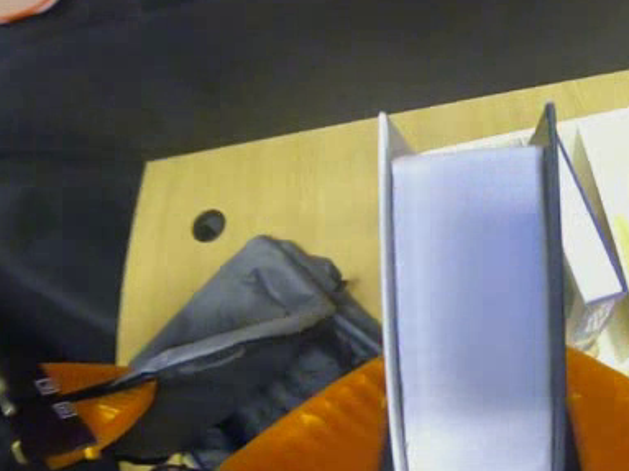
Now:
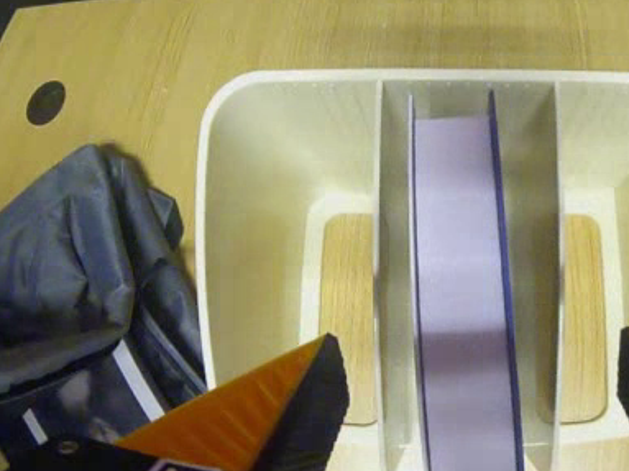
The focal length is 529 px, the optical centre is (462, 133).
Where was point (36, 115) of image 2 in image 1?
[203, 236]
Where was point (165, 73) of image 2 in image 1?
[307, 187]
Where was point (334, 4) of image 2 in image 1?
[415, 121]
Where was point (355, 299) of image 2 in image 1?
hidden
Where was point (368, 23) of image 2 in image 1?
[443, 130]
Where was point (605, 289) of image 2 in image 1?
out of view
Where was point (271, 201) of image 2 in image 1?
hidden
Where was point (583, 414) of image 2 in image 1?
out of view
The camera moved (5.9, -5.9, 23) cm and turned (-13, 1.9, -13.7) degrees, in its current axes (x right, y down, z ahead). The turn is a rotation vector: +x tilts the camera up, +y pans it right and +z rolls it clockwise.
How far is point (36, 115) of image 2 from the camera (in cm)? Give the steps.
Same point in image 1: (203, 236)
Lens distortion: too large to triangulate
Depth by eye ≈ 42.4 cm
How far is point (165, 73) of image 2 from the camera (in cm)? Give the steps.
Same point in image 1: (307, 187)
Lens distortion: too large to triangulate
Depth by eye ≈ 45.0 cm
